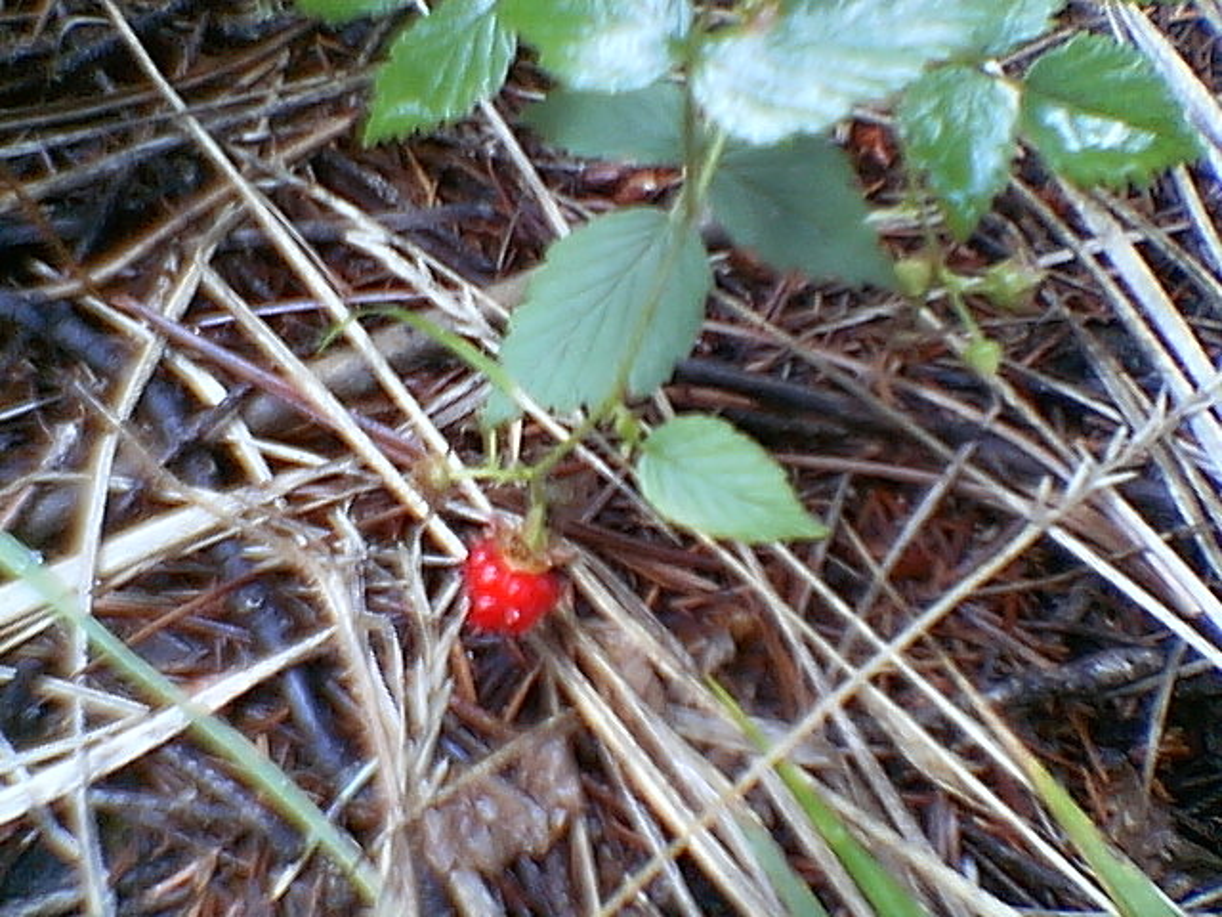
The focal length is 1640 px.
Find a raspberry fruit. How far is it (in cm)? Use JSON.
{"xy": [506, 589], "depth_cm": 21.7}
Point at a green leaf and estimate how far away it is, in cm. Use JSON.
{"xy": [606, 312], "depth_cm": 22.5}
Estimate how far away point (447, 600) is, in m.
0.231
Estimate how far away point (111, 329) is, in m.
0.250
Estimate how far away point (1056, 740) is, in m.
0.232
